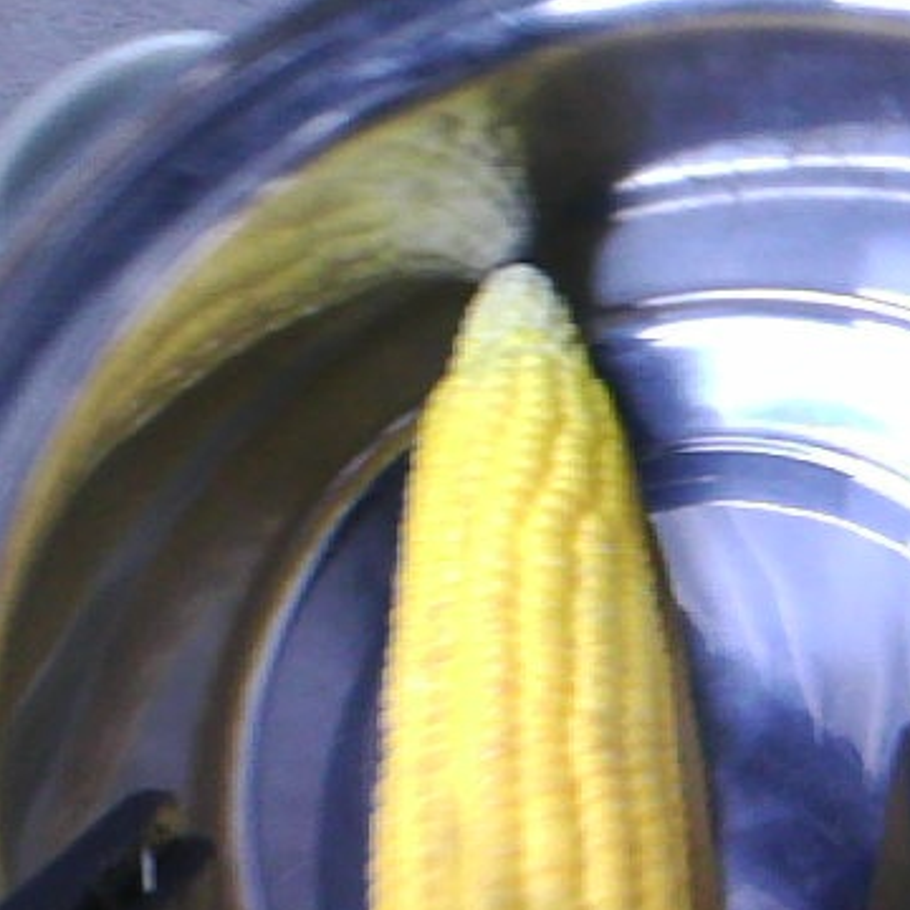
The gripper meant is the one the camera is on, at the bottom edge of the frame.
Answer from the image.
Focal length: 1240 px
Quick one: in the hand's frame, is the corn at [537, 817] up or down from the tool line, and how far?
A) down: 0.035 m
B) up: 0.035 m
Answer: A
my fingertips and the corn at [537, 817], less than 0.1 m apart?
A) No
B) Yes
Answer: B
